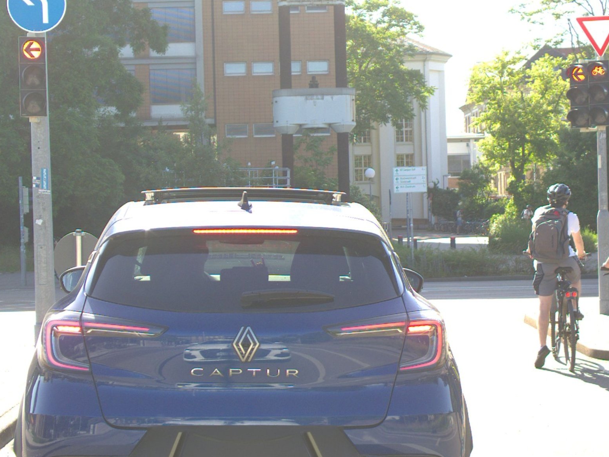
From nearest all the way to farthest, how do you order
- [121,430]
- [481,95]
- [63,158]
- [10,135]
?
1. [121,430]
2. [10,135]
3. [63,158]
4. [481,95]

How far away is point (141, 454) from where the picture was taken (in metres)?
4.82

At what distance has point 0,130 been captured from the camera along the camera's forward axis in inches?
2025

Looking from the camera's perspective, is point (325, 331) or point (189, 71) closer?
point (325, 331)

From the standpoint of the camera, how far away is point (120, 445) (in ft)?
15.8

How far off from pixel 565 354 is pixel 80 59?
4367 cm

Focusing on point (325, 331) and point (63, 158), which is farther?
point (63, 158)

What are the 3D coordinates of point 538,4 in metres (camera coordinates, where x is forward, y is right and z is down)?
(68.26, 11.84, -11.24)

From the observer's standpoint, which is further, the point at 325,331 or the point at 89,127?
the point at 89,127

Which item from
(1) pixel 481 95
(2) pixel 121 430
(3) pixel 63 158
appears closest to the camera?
(2) pixel 121 430

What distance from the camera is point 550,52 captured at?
70.7m

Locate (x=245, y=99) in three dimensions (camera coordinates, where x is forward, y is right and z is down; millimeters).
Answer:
(79416, -3456, -7555)

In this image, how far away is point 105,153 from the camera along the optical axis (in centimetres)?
5452

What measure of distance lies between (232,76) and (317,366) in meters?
75.2

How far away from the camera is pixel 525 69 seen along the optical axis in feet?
258

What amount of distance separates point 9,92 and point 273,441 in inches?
1956

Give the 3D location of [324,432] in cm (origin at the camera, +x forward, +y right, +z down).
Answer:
(488, 7, 73)

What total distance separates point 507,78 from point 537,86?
190 cm

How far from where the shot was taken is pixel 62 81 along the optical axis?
53256 millimetres

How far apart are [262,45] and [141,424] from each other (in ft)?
248

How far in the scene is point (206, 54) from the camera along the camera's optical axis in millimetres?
79615

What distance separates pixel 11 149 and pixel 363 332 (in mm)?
47328

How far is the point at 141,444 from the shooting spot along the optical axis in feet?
15.9
